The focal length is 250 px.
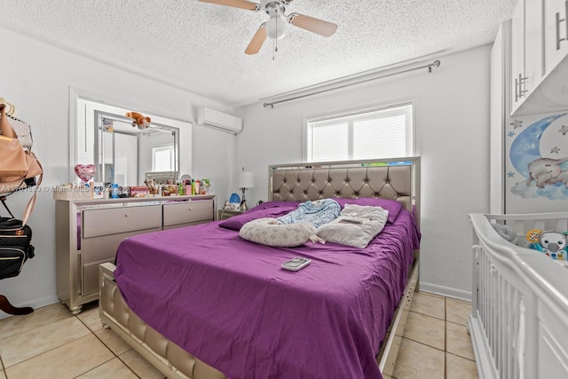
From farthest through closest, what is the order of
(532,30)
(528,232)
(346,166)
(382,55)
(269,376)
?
(346,166) > (382,55) > (528,232) > (532,30) > (269,376)

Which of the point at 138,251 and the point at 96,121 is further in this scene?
the point at 96,121

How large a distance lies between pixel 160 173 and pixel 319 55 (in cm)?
233

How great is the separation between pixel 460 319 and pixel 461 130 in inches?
66.0

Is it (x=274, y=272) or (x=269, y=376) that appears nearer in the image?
(x=269, y=376)

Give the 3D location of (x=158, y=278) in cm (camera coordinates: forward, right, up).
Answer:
(137, -68, -48)

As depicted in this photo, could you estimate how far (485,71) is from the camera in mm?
2287

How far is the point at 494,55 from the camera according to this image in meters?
2.12

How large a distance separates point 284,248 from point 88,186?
2062 mm

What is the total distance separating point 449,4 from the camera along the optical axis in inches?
69.9

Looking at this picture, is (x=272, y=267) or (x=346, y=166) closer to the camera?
(x=272, y=267)

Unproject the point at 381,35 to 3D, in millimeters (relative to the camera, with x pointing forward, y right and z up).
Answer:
(2115, 820, 1303)

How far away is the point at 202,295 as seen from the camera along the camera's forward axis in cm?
113

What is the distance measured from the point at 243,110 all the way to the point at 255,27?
2.04m

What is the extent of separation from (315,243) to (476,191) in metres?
1.81

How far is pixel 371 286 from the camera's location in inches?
40.0

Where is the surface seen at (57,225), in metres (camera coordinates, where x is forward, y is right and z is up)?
(2.28, -2.07, -0.33)

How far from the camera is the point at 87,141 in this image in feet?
8.38

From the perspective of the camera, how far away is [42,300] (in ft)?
7.38

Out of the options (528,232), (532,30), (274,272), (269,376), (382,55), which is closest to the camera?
(269,376)

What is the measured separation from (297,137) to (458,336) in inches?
104

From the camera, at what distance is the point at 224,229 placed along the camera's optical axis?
2.02 m

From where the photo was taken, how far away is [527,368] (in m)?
0.64
